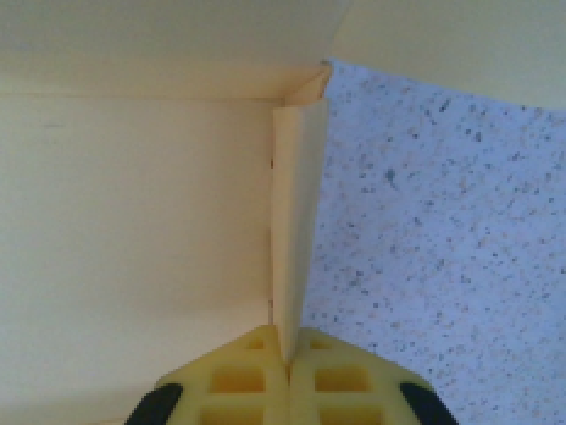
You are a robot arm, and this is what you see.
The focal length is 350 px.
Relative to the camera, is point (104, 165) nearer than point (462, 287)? Yes
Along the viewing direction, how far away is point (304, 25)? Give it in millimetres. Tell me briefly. Approximately 87 mm.
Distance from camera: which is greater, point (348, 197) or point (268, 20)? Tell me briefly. Looks like point (348, 197).
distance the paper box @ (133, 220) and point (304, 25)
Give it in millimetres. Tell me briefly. About 67 mm, straight-line.
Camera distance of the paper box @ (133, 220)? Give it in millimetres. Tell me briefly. Estimated at 91 mm.
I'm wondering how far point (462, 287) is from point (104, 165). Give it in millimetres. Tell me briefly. Looks like 132 mm.
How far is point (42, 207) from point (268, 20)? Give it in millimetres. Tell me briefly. Roughly 72 mm in a straight line.
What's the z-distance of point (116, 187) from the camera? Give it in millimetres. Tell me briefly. About 88 mm.
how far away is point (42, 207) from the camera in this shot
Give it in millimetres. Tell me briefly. The camera is 84 mm from point (42, 207).
